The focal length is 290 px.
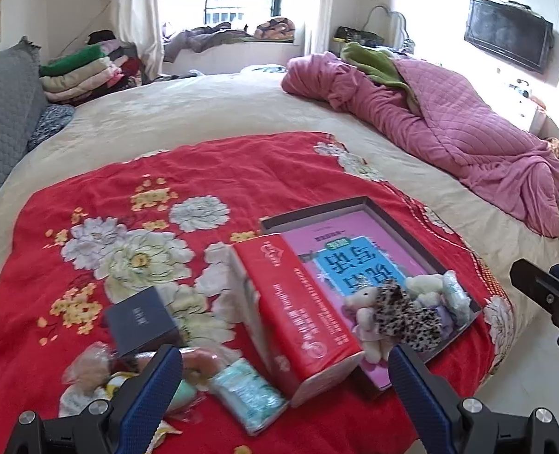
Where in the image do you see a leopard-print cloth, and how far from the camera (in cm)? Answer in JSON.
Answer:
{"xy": [406, 320], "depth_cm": 28.9}

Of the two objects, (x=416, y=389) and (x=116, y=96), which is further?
(x=116, y=96)

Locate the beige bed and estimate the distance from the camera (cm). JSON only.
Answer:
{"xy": [216, 107], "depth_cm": 103.3}

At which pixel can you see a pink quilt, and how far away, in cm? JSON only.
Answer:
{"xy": [438, 130], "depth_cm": 81.1}

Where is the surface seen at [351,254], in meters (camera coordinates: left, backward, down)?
(-0.116, -0.444, 0.042)

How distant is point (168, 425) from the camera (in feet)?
0.73

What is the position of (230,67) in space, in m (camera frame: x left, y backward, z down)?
(0.513, -2.610, -1.689)

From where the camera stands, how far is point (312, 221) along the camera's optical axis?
488 mm

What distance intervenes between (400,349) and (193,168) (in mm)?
601

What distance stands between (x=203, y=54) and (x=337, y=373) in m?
3.00

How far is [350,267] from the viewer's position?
1.380ft

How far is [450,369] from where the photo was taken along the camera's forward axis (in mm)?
287

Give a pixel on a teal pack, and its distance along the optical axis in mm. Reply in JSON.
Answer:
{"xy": [248, 389], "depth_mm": 247}

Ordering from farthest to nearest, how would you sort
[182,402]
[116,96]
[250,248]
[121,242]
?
1. [116,96]
2. [121,242]
3. [250,248]
4. [182,402]

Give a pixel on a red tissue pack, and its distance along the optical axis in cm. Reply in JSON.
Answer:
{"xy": [304, 315], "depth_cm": 26.1}

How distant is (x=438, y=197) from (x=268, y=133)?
1.664 feet

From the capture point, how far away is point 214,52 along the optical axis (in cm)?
244.5

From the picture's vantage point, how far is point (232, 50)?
250.9 centimetres

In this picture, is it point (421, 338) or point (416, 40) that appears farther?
point (416, 40)

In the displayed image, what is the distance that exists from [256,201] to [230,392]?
14.42 inches

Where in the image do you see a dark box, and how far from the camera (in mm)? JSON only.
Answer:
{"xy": [142, 322], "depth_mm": 268}

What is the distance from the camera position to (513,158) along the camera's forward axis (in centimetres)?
68.3

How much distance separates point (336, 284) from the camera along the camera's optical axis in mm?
394
